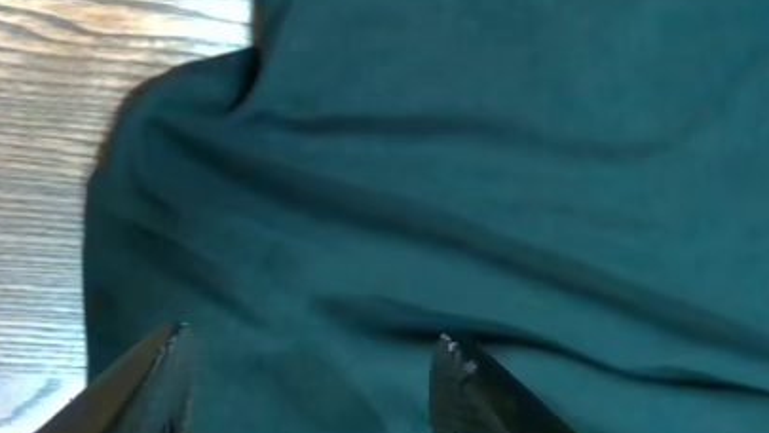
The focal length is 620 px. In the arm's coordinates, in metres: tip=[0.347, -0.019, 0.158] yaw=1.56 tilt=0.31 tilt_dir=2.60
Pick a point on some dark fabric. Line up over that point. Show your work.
Dark fabric: pixel (553, 141)
Going straight down, the gripper lands at: (252, 145)
Error right in the picture ~ 0.128 m
Error up in the picture ~ 0.000 m
Picture right, in the arm's axes = (cos(yaw), sin(yaw)) = (cos(1.56), sin(1.56)) = (0.011, 1.000)
Picture up, in the arm's axes = (-sin(yaw), cos(yaw)) = (-1.000, 0.011)
Move = error right * picture right + error up * picture up = 0.128 * (0.011, 1.000) + 0.000 * (-1.000, 0.011) = (0.001, 0.128) m
New position = tip + move = (0.347, -0.019) + (0.001, 0.128) = (0.348, 0.109) m
Length of the move = sqrt(0.001**2 + 0.128**2) = 0.128 m
Already lined up (within 0.02 m)? 0.128 >= 0.02, so no
